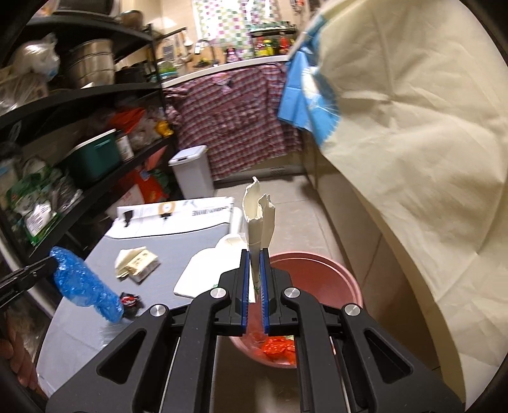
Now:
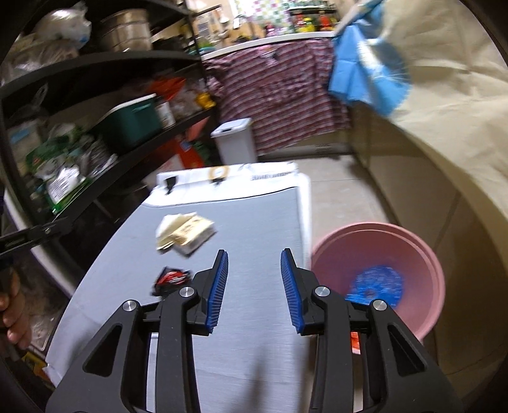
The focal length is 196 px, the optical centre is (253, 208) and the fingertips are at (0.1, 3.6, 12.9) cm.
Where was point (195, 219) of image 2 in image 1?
[143, 253]
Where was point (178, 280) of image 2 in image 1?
[130, 303]
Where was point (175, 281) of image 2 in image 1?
[128, 303]
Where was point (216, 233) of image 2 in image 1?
[160, 265]
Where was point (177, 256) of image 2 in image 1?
[132, 283]
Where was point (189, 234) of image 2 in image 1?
[138, 266]
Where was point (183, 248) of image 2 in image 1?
[134, 277]
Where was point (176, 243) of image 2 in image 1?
[130, 273]
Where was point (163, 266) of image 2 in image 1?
[121, 291]
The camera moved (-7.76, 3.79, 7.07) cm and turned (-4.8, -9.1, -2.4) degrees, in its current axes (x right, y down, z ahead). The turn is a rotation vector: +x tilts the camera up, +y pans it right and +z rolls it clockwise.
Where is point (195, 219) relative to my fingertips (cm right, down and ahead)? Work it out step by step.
Match in image 1: (143, 253)
Lens distortion: too large to triangulate
Estimated depth ≈ 36.5 cm
Right of the camera ≈ -11.3 cm
Down from the camera ≈ 2.2 cm
Offset = (right, down, depth) - fingertips = (-11.3, 2.2, 36.5) - (0.1, 3.6, 12.9) = (-11.4, -1.4, 23.6) cm
If I closed now, would that point be between the fingertips? no
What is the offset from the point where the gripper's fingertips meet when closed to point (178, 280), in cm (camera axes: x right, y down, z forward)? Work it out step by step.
Match in image 1: (130, 303)
Lens distortion: too large to triangulate
Estimated depth ≈ 25.4 cm
Right of the camera ≈ -10.9 cm
Down from the camera ≈ 10.4 cm
Offset = (right, down, depth) - fingertips = (-10.9, 10.4, 25.4) - (0.1, 3.6, 12.9) = (-11.0, 6.8, 12.5) cm
If I closed now, would that point be between the fingertips? no
